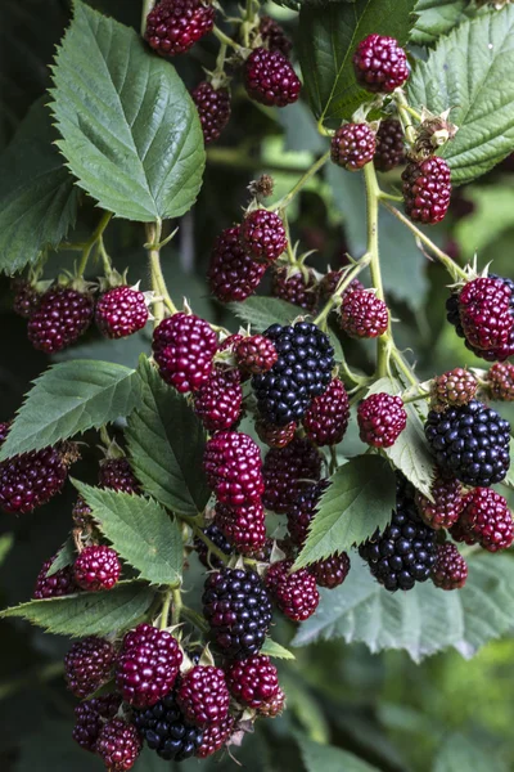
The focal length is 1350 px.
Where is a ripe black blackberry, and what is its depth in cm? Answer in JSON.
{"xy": [401, 548], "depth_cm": 33.2}
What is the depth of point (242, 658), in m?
0.324
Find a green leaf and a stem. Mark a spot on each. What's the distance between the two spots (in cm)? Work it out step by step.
Green leaf: at (167, 445), depth: about 33.8 cm
Stem: at (429, 245), depth: about 34.8 cm
Offset across the image: about 8.4 cm
Depth offset = 34.8 - 33.8 = 1.0 cm
Straight-line distance = sqrt(offset across the image^2 + depth offset^2) = sqrt(8.4^2 + 1.0^2) = 8.5 cm
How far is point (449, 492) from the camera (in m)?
0.330
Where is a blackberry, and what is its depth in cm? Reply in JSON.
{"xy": [293, 372], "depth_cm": 32.0}
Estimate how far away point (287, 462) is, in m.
0.343
